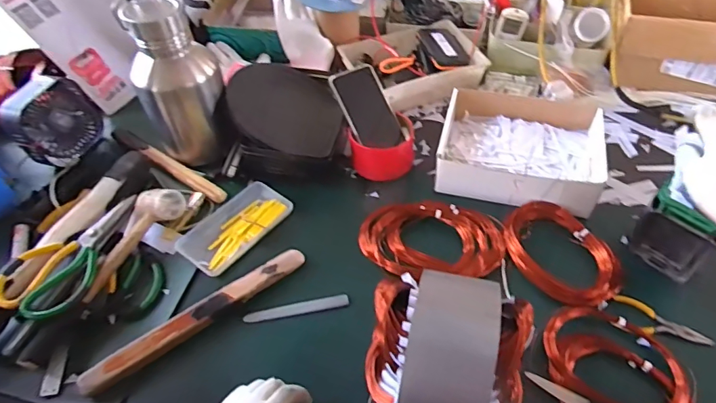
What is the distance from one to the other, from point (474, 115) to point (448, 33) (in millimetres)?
218

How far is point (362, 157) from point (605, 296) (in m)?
0.408

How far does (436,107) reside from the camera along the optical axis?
859 mm

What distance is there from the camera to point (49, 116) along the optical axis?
2.556 feet

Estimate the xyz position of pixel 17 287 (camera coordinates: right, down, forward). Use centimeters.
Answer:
(-41.7, 10.7, 61.5)

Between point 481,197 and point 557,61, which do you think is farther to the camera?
point 557,61

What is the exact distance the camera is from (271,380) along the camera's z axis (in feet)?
1.641

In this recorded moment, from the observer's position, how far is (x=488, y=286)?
0.392 meters

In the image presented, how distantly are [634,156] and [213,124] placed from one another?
27.78 inches

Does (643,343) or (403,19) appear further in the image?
(403,19)

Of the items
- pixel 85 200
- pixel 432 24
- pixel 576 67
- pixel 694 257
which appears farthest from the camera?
pixel 432 24

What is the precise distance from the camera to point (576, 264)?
2.287 feet

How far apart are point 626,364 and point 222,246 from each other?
556 millimetres

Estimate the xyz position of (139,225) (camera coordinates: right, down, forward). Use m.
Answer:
(-0.303, 0.033, 0.678)

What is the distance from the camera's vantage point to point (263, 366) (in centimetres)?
59.6

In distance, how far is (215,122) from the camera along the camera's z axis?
0.744 m

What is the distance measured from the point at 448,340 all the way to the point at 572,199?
0.379m

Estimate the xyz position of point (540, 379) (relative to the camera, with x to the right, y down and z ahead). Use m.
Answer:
(0.214, 0.208, 0.509)

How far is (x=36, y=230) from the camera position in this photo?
27.42 inches

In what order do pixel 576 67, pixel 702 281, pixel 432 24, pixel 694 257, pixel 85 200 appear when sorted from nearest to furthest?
pixel 694 257
pixel 702 281
pixel 85 200
pixel 576 67
pixel 432 24

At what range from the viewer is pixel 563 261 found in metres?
0.711

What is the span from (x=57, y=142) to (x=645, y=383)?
3.033ft

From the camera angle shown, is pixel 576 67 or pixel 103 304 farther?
pixel 576 67
